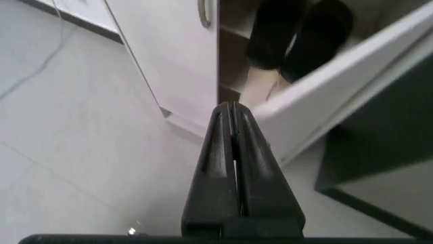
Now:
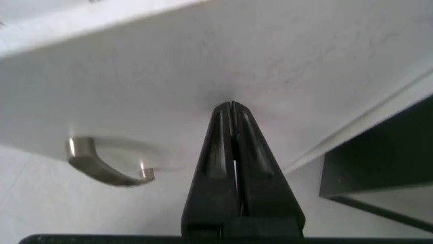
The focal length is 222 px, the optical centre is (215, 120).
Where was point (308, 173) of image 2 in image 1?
[306, 171]
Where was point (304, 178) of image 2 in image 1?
[301, 174]
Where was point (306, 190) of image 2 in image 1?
[301, 184]
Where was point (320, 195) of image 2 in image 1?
[315, 189]
